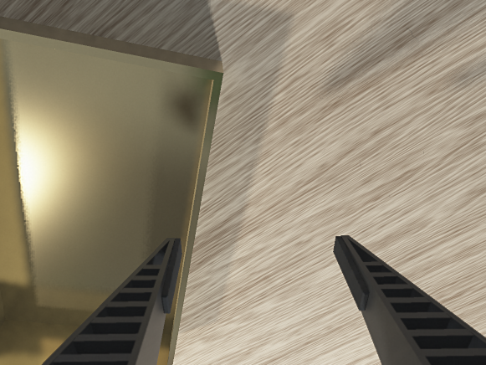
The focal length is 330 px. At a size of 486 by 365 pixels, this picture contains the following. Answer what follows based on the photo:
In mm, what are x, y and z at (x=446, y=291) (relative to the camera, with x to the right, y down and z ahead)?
(169, 91, 275)

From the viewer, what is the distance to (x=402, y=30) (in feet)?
0.59

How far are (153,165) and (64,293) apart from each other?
132 millimetres

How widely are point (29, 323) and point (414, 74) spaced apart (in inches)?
12.83

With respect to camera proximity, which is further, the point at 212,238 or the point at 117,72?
the point at 212,238

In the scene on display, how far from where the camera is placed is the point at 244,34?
0.571ft

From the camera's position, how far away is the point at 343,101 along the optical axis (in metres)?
0.20

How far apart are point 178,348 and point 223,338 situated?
0.04 m

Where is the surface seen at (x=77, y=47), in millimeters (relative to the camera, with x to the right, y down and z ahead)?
(-69, -56, 134)

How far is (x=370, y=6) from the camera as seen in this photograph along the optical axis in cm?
17.3

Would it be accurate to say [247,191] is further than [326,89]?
Yes

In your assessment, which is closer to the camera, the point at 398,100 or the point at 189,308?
the point at 398,100

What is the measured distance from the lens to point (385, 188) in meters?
0.22

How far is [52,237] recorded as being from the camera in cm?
21.9

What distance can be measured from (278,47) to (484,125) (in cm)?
14.1

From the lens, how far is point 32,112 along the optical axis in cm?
18.1

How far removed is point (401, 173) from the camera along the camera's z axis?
0.722ft
